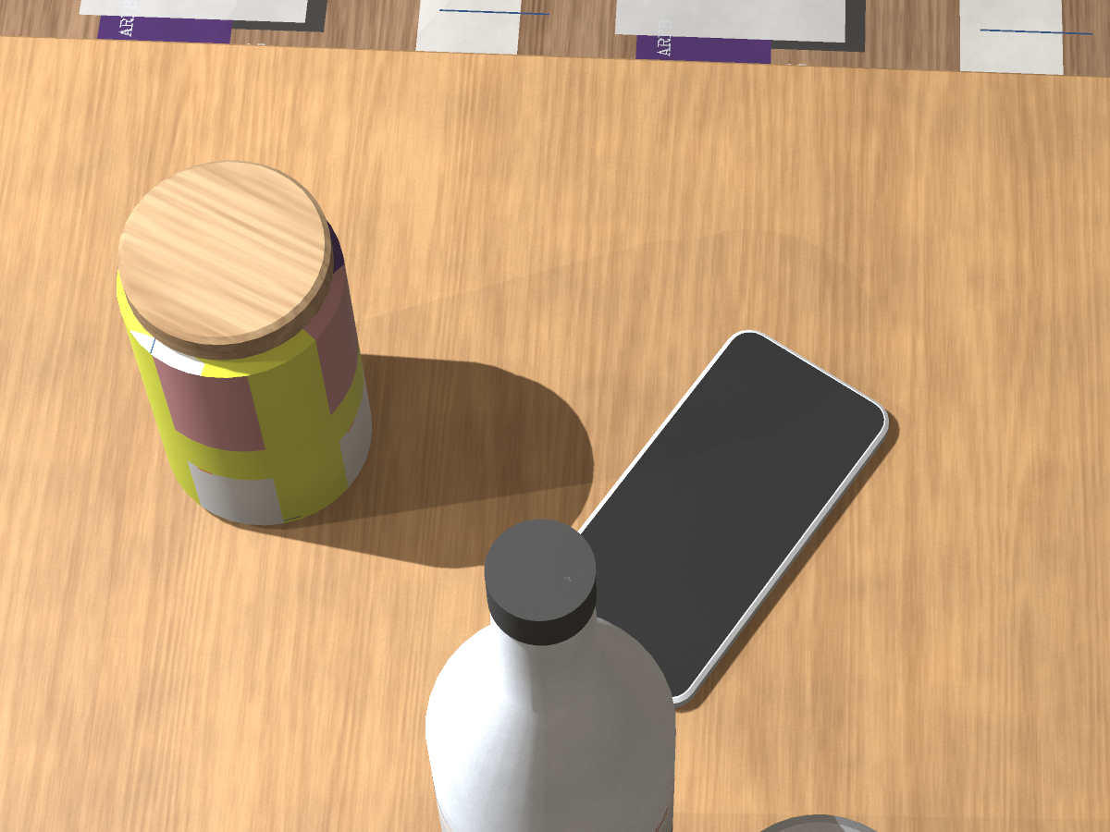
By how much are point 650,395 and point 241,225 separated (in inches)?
8.07

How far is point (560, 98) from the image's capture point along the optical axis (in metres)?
1.209

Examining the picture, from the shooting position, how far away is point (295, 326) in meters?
1.004

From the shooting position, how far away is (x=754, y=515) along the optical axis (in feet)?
3.645

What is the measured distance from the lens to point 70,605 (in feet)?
3.641

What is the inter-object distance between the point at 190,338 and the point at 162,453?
0.498ft

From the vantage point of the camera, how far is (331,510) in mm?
1125

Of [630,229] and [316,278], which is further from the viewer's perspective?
[630,229]

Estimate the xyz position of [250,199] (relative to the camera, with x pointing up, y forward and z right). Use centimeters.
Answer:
(7.6, 101.8, -10.6)

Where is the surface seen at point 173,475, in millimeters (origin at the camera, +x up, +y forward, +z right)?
(-23, 1134, -148)

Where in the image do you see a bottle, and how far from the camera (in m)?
(550, 704), 0.828 m

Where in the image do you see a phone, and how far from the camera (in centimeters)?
(726,502), 111.4 centimeters

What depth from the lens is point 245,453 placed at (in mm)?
1061

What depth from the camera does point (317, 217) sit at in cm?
101.4

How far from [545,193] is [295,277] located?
0.682 ft

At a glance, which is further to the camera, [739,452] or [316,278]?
[739,452]

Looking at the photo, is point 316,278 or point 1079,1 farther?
point 1079,1

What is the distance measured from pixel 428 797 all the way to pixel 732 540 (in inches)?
5.93

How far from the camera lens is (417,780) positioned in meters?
1.074
